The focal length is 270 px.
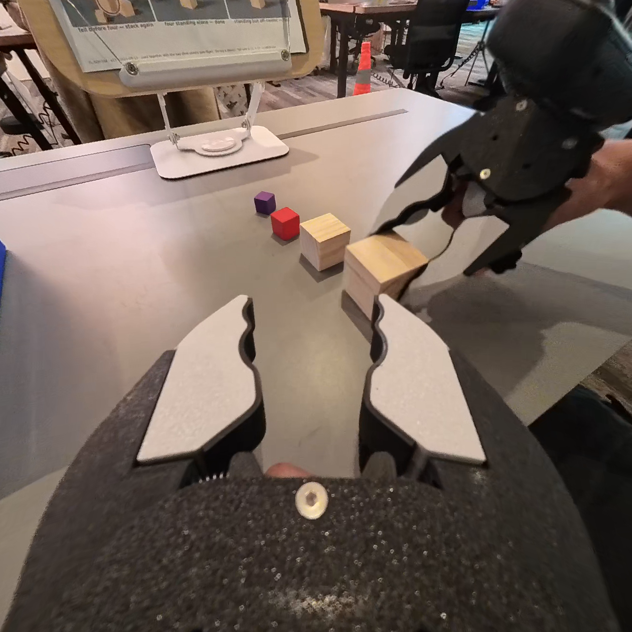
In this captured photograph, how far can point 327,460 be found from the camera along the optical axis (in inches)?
6.87

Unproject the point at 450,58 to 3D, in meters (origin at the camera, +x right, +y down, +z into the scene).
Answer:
(1.217, -2.338, 2.407)

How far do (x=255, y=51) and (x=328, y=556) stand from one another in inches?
19.93

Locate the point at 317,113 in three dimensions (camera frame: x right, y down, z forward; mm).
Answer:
(3, -472, 617)

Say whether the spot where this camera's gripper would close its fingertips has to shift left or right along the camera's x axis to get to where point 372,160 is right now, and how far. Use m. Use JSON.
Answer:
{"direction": "right", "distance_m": 0.099}

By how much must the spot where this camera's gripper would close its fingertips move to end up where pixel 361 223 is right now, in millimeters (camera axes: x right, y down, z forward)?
(60, -109, 198)

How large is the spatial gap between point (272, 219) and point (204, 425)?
0.287 m

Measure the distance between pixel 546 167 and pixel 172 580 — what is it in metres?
0.242

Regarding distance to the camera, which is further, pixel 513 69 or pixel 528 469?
pixel 513 69

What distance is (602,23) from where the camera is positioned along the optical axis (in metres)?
0.092

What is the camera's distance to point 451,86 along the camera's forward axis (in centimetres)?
342.5

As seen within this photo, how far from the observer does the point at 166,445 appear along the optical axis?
0.062 metres

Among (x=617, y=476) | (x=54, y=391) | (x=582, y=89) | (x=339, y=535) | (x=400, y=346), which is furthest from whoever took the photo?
(x=617, y=476)

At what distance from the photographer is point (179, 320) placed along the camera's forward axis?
0.814 ft

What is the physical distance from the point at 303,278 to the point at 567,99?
212 mm

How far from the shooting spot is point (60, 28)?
0.284 metres

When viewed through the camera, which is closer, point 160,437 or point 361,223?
point 160,437

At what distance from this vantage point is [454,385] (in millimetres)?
77

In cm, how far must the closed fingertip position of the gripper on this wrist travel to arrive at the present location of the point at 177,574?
11.6

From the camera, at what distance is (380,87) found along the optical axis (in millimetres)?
3228

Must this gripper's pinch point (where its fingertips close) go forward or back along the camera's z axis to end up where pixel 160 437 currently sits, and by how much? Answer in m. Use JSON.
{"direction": "back", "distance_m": 0.080}

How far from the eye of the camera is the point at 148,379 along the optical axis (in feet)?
0.259

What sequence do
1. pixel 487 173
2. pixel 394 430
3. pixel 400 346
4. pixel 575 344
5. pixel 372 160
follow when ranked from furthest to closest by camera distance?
pixel 372 160, pixel 575 344, pixel 487 173, pixel 400 346, pixel 394 430

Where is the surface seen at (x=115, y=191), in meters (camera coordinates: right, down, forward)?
(-0.303, -0.188, 0.400)

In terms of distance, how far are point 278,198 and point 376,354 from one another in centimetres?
34.2

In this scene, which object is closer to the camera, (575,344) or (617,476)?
(575,344)

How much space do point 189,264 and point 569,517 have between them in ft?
1.066
